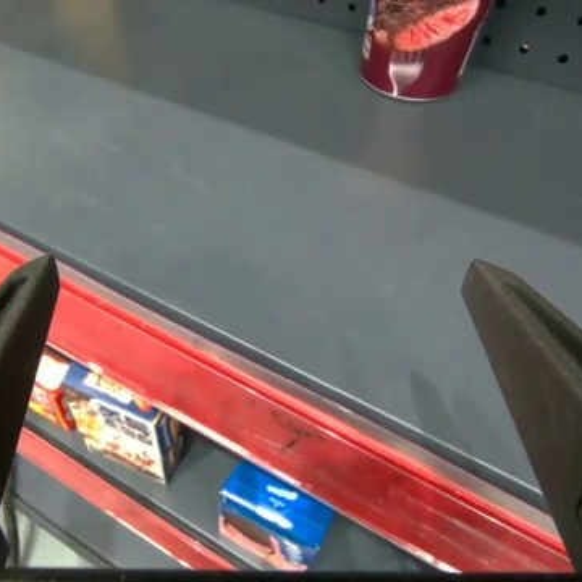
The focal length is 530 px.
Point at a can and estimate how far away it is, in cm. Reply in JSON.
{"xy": [421, 31], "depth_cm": 34.1}
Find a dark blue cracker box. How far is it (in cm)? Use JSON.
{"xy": [274, 519], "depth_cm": 46.8}
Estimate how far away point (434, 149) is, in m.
0.348
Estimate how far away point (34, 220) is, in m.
0.301
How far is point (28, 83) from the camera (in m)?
0.386
